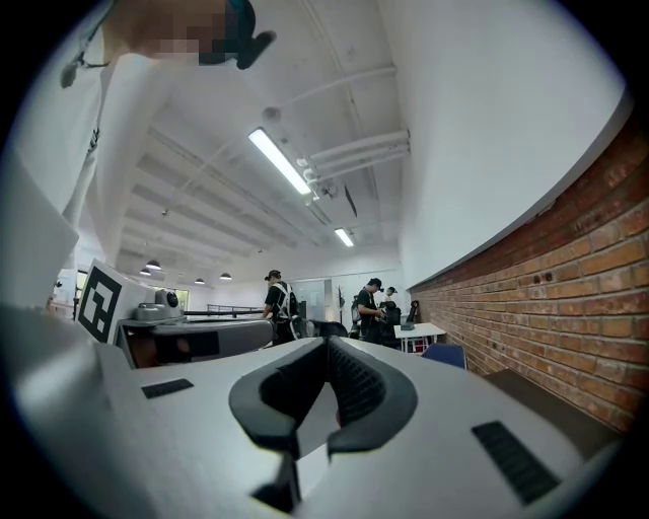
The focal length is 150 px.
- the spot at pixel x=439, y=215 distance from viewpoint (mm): 1144
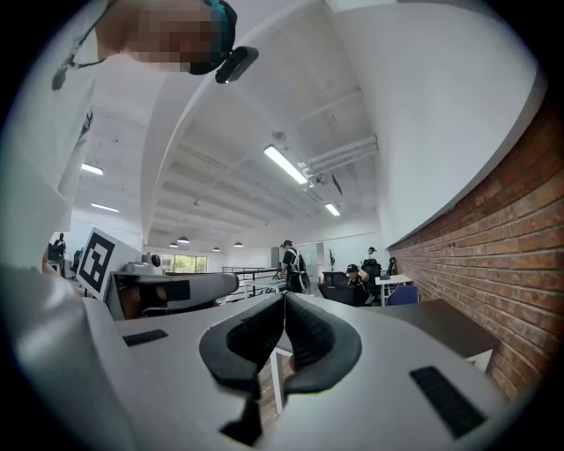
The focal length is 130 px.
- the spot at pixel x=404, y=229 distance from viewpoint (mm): 1447
